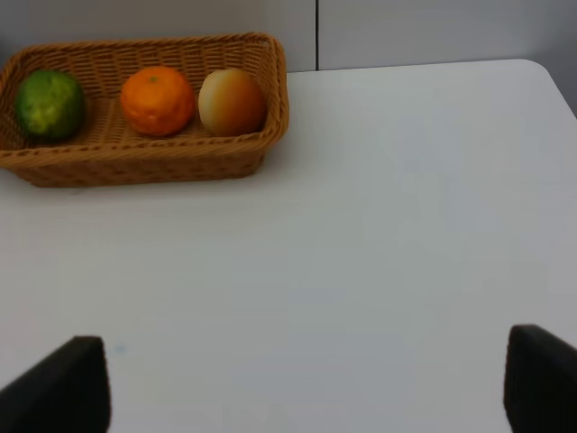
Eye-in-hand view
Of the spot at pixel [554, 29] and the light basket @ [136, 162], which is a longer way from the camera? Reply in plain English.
Comparing how far the spot at pixel [554, 29] and the light basket @ [136, 162] are from the camera, the farther is the spot at pixel [554, 29].

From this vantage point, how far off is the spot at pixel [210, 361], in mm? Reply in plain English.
The estimated depth of the spot at pixel [210, 361] from the camera is 415 mm.

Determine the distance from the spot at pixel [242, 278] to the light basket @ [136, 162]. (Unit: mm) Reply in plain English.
The estimated distance from the light basket @ [136, 162] to the spot at pixel [242, 278] is 148 mm.

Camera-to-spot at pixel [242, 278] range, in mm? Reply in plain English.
Along the camera's viewing axis, the spot at pixel [242, 278] is 466 mm out.

